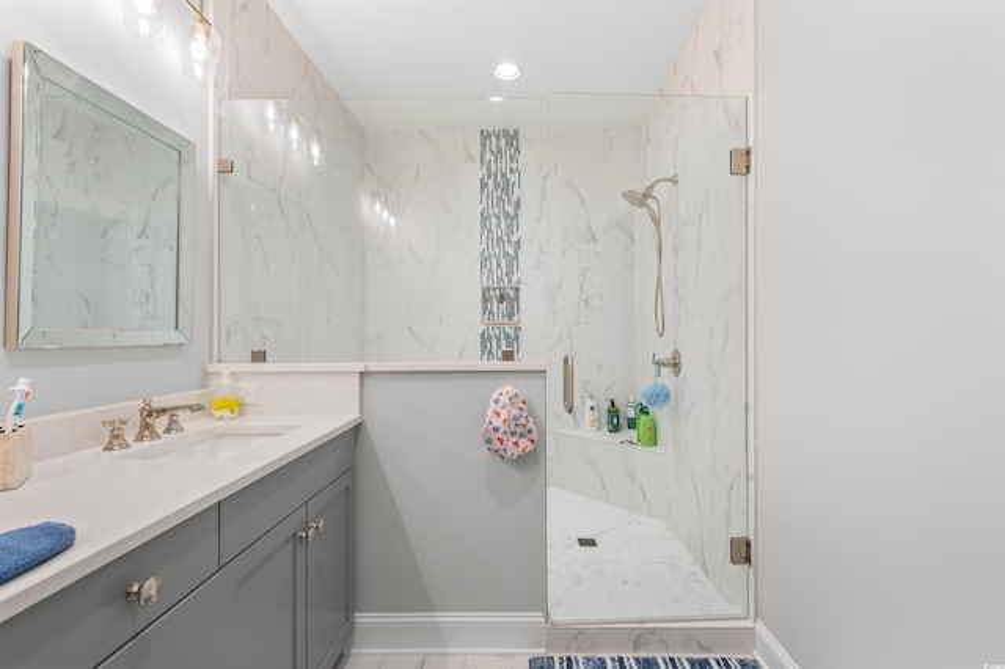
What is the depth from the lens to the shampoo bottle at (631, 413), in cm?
222.9
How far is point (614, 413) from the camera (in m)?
2.19
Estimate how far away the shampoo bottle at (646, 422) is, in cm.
226.6
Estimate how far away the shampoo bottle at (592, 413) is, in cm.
210.7
